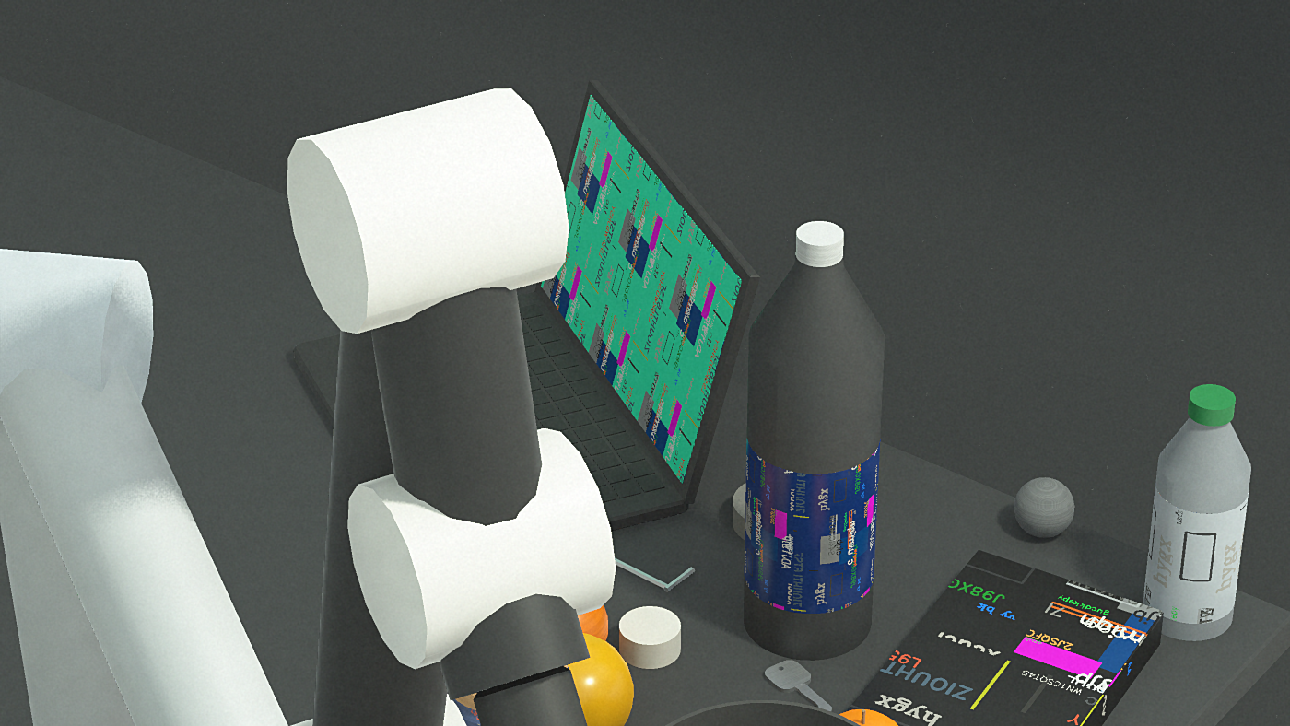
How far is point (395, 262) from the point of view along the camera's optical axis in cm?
151.1

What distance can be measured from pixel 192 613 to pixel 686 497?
2.544 ft

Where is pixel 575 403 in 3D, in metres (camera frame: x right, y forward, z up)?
(-0.052, 2.418, -0.031)

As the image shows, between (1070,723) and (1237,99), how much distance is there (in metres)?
0.541

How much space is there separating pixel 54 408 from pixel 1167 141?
42.63 inches

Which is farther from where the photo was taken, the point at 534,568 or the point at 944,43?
the point at 944,43

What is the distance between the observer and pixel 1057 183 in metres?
2.520

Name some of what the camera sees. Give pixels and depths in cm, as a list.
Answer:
- hex key (653, 579): 225.4 cm
- cap (650, 638): 217.4 cm

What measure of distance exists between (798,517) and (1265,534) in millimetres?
581

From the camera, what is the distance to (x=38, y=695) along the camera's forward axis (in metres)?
1.785

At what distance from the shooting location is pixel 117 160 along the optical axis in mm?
2745

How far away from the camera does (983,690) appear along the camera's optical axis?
2115 mm

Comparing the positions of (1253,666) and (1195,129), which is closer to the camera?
(1253,666)

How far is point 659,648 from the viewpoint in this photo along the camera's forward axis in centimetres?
217.0

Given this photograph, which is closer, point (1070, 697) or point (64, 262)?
point (64, 262)

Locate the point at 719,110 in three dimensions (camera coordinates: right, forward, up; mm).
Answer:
(62, 2707, 211)

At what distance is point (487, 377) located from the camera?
5.156ft

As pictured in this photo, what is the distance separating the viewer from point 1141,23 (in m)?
2.402
